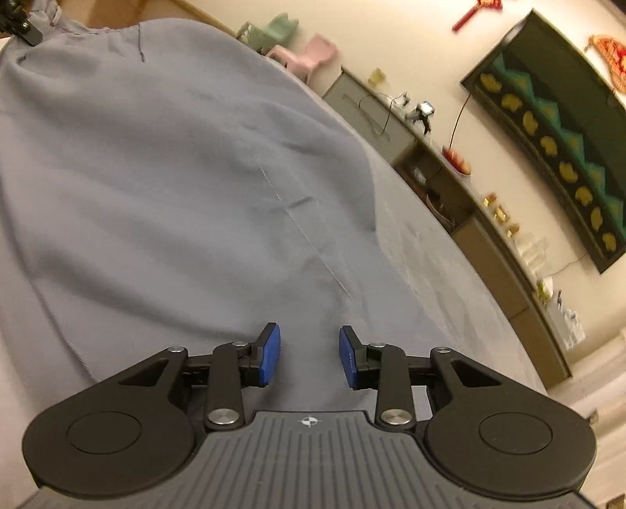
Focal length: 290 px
What distance is there between the surface at (277, 39) and the surface at (504, 282)? Use a full sentence.
A straight line from the surface at (277, 39) to the surface at (504, 282) would be 216 cm long.
Tell me the distance between the surface at (379, 69) and the surface at (501, 181). Use a full sentence.
Measured in 3D, the distance from the surface at (379, 69) to the surface at (501, 181) is 101 cm.
I need the depth offset of the surface at (379, 69) relative to the surface at (504, 282), please. Use a full sentence.
Taking the surface at (504, 282) as the reference, the surface at (379, 69) is farther away by 29 cm.
Check which of the surface at (501, 181) and the surface at (550, 360) is farther from the camera. Use a full sentence.
Seen from the camera, of the surface at (501, 181) and the surface at (550, 360) the further one is the surface at (501, 181).
Could you work out the distance between the surface at (419, 159) and the surface at (550, 360)? Use a full sentence.
The distance of the surface at (419, 159) from the surface at (550, 360) is about 135 cm.
I'd like the distance from the camera to the surface at (419, 159). Use a full sentence.
Relative to the camera, the surface at (419, 159) sits at a depth of 150 cm.
Which is nearer to the camera, would you say: the surface at (526, 277) or the surface at (277, 39)? Use a full sentence.
Between the surface at (526, 277) and the surface at (277, 39), the one closer to the camera is the surface at (526, 277).
